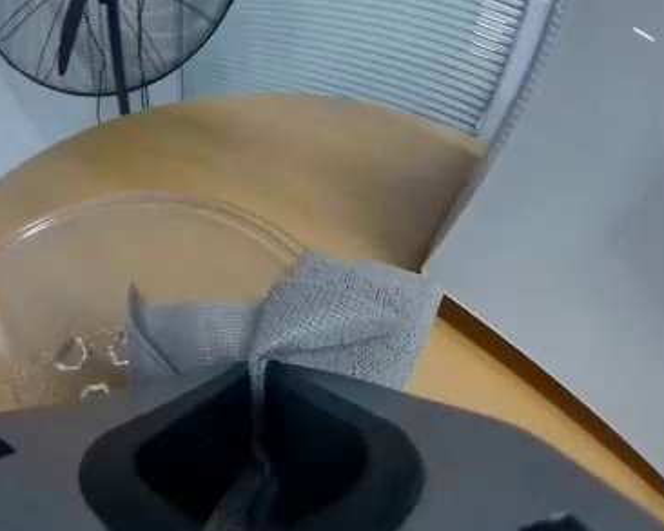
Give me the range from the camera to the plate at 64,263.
11.9cm

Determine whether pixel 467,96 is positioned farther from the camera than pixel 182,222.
Yes

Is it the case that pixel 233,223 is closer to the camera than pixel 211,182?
Yes

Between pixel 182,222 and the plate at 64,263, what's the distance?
8.5cm

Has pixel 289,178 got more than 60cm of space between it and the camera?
No

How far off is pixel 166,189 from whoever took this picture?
19.5cm

